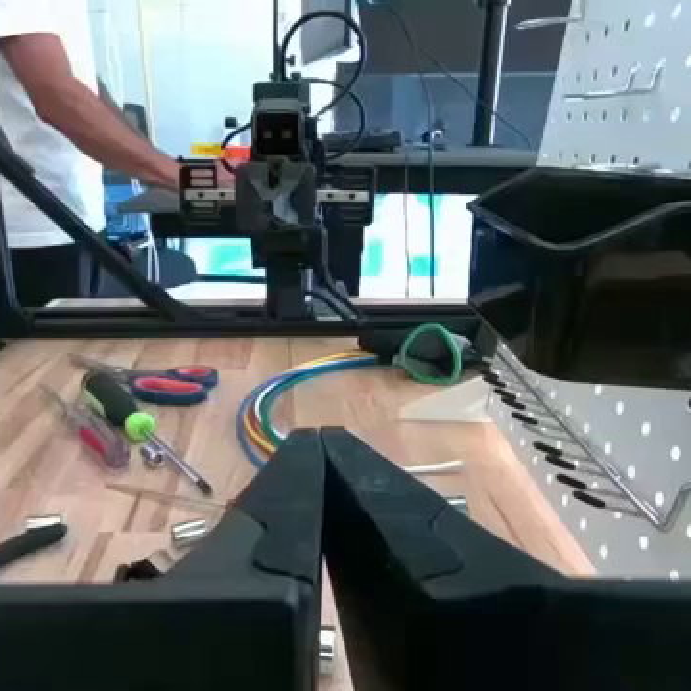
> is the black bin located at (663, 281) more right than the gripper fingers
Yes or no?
yes
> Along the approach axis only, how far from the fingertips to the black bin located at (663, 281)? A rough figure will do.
about 3 inches
